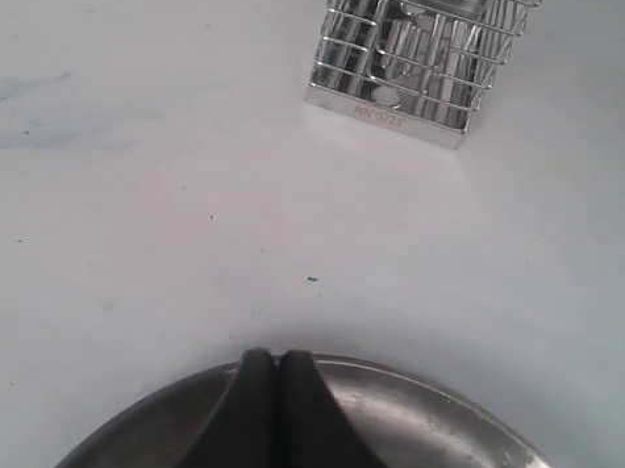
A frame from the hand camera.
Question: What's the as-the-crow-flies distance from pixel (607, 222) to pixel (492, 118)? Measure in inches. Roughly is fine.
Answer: 4

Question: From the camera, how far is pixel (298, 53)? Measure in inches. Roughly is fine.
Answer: 17

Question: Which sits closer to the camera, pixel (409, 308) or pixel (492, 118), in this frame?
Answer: pixel (409, 308)

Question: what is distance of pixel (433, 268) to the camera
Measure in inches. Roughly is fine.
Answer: 13

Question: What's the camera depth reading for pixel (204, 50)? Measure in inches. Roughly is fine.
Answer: 16

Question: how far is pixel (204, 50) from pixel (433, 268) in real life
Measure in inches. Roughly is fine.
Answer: 8

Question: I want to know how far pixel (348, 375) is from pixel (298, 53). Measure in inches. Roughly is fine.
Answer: 9

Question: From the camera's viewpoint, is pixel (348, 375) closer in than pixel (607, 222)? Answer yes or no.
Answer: yes

